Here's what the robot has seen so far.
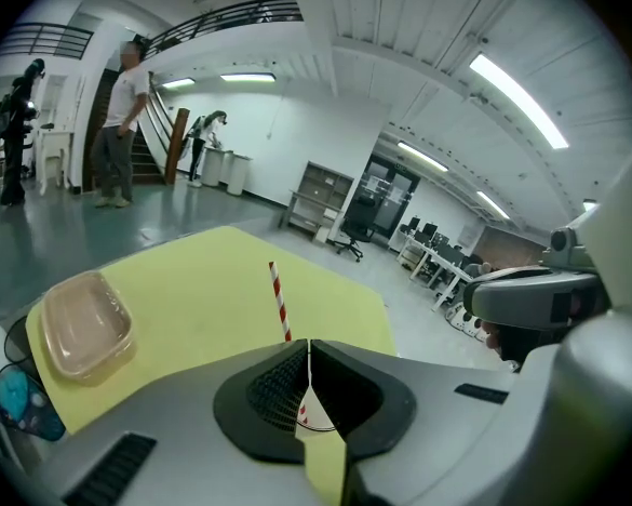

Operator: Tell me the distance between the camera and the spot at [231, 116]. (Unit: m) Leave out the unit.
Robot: 2.7
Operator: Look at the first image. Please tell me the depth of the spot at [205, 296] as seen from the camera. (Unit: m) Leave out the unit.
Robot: 0.3
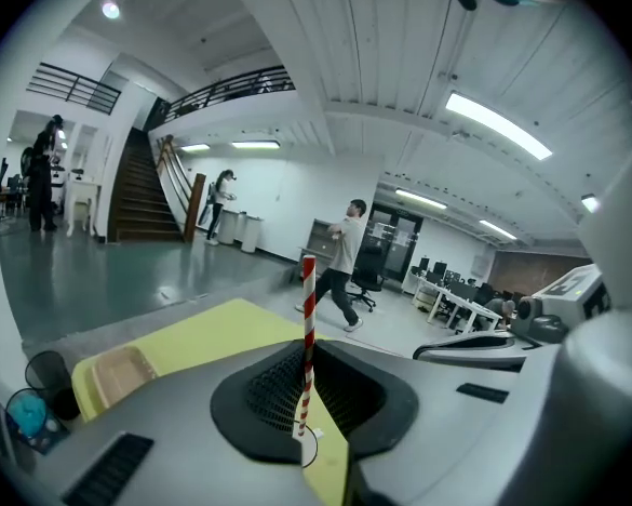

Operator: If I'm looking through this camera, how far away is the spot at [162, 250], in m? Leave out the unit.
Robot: 1.8
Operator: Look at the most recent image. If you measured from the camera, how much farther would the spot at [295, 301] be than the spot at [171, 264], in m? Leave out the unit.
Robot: 0.8
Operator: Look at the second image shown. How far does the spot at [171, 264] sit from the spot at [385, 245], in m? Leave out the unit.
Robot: 5.2
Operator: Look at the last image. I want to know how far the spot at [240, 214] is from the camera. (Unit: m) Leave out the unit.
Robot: 3.5
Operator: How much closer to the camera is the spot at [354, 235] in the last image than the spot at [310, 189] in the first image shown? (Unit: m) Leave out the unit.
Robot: 1.0
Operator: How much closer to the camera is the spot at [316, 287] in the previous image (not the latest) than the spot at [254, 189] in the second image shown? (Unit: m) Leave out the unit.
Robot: 3.1
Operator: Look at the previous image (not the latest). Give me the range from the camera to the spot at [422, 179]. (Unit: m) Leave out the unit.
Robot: 4.2
